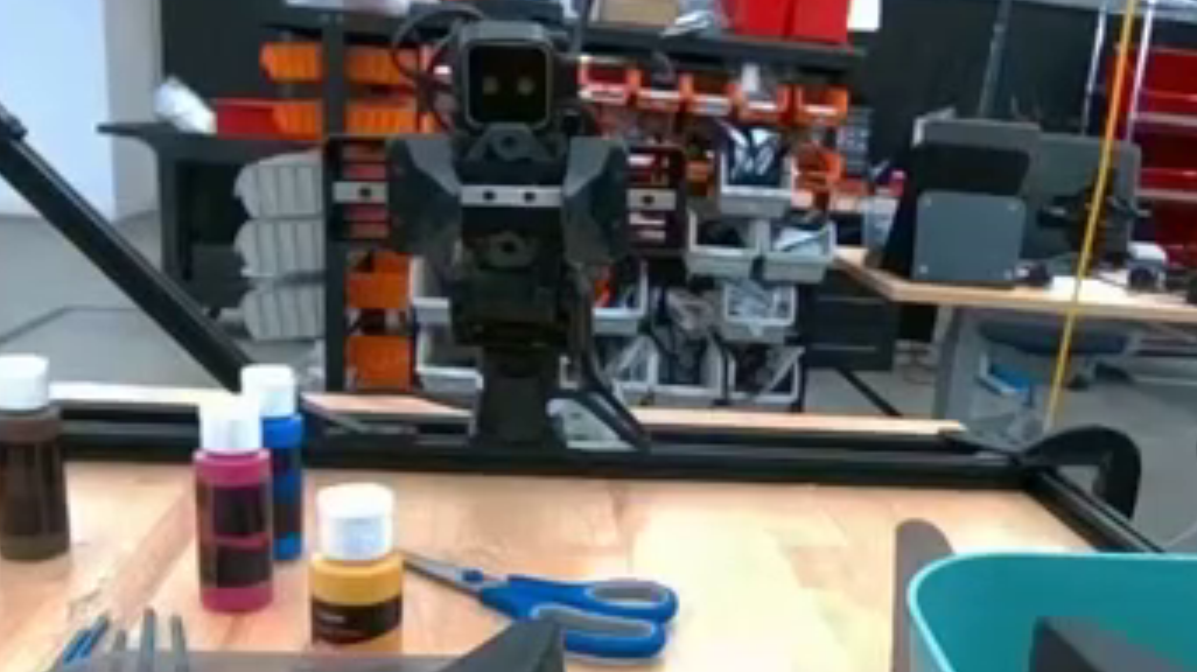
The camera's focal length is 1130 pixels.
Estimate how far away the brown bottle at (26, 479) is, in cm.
56.2
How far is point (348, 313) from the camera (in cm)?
274.9
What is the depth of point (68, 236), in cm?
66.9
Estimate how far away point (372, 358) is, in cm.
277.2
